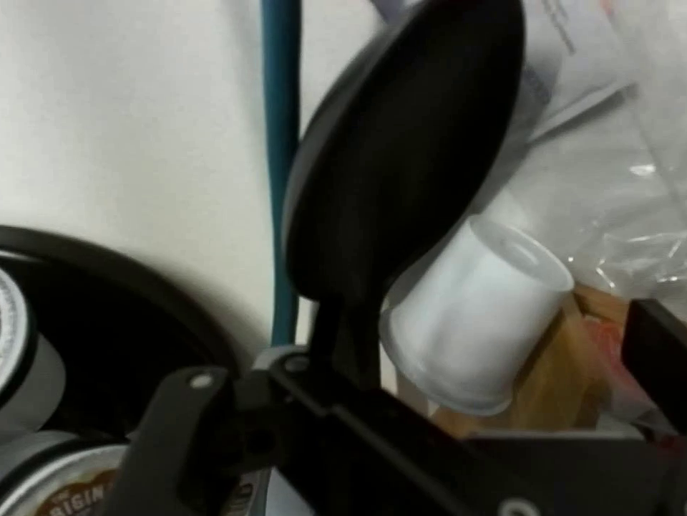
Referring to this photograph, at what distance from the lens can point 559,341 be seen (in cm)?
15.8

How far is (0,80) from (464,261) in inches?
5.44

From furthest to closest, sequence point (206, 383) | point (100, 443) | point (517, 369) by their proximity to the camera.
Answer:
point (517, 369) → point (100, 443) → point (206, 383)

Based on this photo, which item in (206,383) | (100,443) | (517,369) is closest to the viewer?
(206,383)

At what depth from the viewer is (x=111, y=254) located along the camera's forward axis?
0.613 feet

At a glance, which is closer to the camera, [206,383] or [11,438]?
[206,383]

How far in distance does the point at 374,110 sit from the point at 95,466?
0.104 m

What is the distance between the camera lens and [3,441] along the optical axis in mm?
148

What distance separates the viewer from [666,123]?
14.4 cm

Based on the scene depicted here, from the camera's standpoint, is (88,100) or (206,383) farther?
(88,100)

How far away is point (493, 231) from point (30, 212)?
0.150 metres

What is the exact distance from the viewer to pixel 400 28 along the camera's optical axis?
3.98 inches

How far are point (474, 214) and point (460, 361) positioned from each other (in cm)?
4.8

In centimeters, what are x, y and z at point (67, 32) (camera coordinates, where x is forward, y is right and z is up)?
(14.4, -7.2, 5.9)

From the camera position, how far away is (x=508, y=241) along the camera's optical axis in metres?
0.157

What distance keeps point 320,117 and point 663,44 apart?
9.4cm

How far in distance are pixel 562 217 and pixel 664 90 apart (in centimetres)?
4.6

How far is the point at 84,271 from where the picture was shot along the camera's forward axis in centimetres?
17.9

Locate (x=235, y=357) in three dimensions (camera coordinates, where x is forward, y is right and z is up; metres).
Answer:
(0.218, -0.044, -0.040)

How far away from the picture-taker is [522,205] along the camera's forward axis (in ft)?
0.539

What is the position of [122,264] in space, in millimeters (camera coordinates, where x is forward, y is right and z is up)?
(186, -75, -2)

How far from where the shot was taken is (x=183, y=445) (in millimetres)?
92

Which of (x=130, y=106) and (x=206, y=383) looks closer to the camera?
(x=206, y=383)
